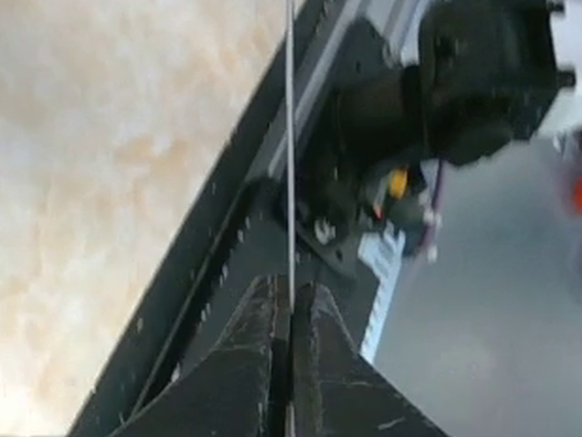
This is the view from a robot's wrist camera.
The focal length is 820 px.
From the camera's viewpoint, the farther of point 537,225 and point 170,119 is point 537,225.
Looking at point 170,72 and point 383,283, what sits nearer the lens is point 170,72.
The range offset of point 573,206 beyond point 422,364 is 26.9 centimetres.
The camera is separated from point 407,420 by 8.3 centimetres.
